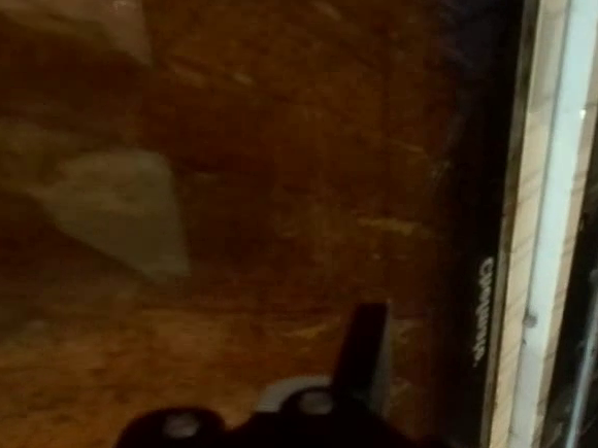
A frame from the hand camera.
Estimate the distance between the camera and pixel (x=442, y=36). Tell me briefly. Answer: 7.7 in or so.
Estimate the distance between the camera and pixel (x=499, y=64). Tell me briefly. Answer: 8.6 in or so.
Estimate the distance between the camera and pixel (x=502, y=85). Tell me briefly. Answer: 8.8 in or so.
